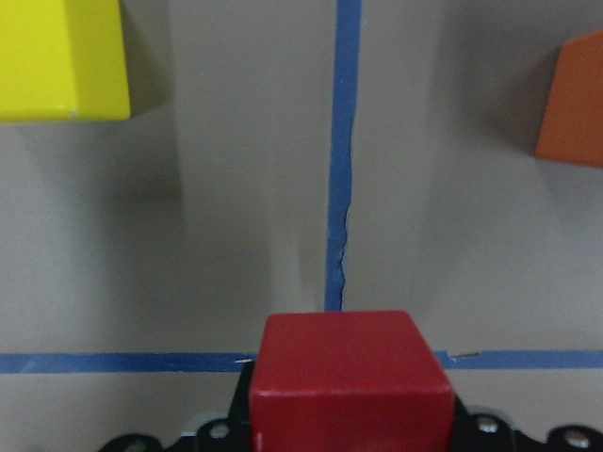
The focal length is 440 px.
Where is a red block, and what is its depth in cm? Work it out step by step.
Pixel: (346, 381)
Edge pixels: (252, 381), (448, 381)
Size in the image = 448 - 252 = 196 px
Physical size: about 4.9 cm
Distance = focal length * physical size / size in the image = 440 * 4.9 / 196 = 11.0 cm
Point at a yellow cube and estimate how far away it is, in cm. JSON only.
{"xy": [61, 46], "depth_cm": 12.6}
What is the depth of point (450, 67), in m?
0.177
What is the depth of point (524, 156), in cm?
18.6
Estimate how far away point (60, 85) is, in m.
0.128
